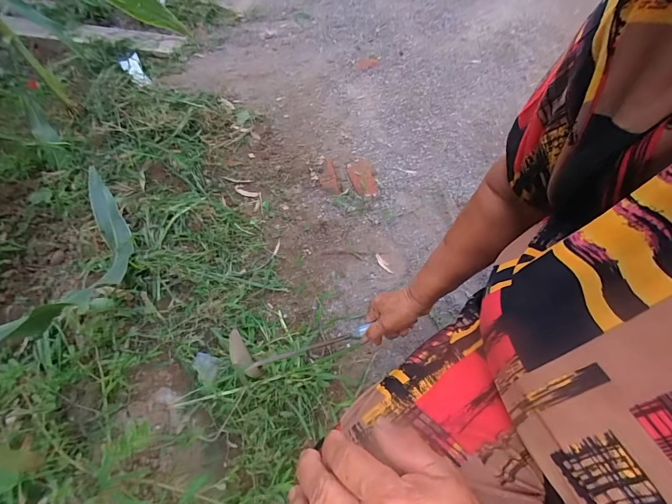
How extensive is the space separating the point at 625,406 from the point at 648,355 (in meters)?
0.03

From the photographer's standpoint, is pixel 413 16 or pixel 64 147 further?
pixel 413 16

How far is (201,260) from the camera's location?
738mm

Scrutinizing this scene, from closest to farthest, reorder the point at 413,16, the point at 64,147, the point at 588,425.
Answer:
the point at 588,425 < the point at 64,147 < the point at 413,16

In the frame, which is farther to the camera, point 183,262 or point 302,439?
point 183,262

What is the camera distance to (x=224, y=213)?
0.80 meters

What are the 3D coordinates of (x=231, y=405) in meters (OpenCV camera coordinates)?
(-0.184, 0.271, 0.620)

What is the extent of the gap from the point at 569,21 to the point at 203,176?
1.17 meters

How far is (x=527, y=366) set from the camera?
0.743ft

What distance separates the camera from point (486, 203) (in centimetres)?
40.4

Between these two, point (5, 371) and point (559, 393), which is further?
point (5, 371)

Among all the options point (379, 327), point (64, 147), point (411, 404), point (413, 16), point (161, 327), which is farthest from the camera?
point (413, 16)

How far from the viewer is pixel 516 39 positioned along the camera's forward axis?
1.07 metres

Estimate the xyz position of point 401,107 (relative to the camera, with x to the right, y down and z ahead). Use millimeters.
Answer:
(183, -406, 987)

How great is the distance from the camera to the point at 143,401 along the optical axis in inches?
23.93

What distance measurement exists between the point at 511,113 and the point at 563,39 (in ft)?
1.13

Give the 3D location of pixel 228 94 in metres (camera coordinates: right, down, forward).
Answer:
(-0.341, -0.498, 1.117)

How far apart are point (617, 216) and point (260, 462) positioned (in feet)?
1.96

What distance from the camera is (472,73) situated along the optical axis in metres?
1.02

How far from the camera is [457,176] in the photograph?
0.84m

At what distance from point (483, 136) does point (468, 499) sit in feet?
2.82

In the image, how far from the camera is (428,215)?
800 millimetres

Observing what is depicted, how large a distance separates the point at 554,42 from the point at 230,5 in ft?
4.33
